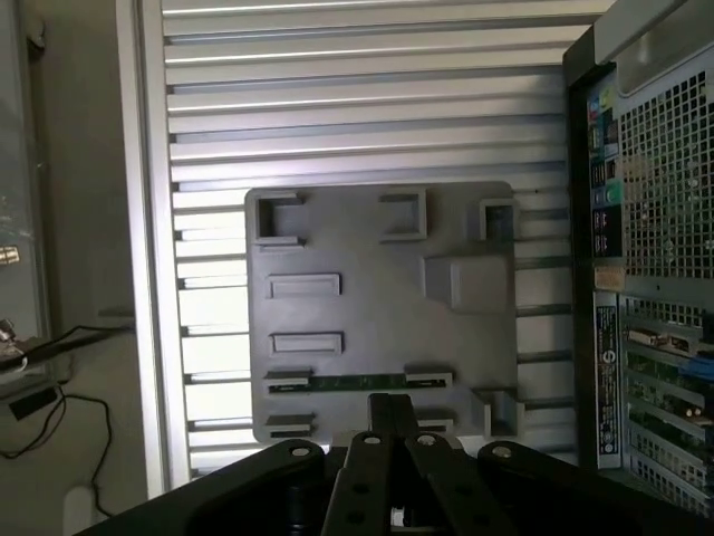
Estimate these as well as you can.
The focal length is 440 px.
Let me know how far beyond point (349,489) point (476,121) sits along the viewing direction. Answer in a sentence.

Point (476,121) is farther from the camera than point (349,489) by 27.7 centimeters.

Let me know how far beyond point (292,150) point (42,287) sits along the viewing direction. Answer in a sentence.

Point (42,287) is farther from the camera than point (292,150) by 72.5 centimeters.

Let me know how far beyond point (644,325) point (64,277) sits along the viewing direction. Answer in a sentence.

Point (64,277) is farther from the camera than point (644,325) by 87.6 centimeters.

Compute the depth of point (228,179) in camera coordinates. Answer in a sentence.

In this image, the depth of point (228,179) is roughly 36.3 centimeters.

Point (42,287) to point (228,179), how far? Answer in a sentence.

The estimated distance from point (228,179) to point (42,287) is 99.9 centimeters.

How far from point (644,325) is point (292,150)? Answer in a sentence.

The distance from point (292,150) to point (644,325) is 29.4 centimeters.

